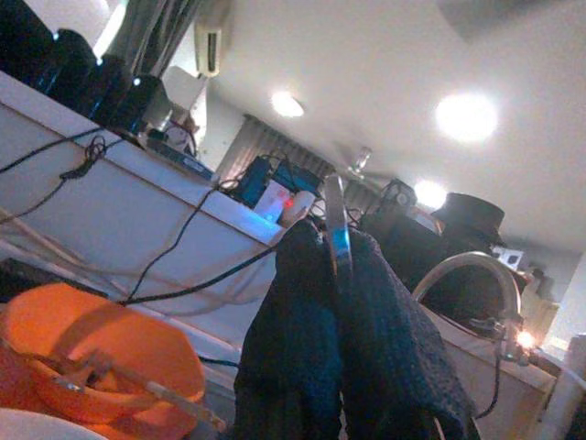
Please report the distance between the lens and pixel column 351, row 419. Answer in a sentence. I'd say 2.5 inches.
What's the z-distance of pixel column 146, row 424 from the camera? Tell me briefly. Close to 12.7 inches.
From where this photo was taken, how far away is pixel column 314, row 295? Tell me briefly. 2.7 inches.
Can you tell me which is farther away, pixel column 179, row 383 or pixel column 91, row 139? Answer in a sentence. Pixel column 91, row 139, it's more distant.
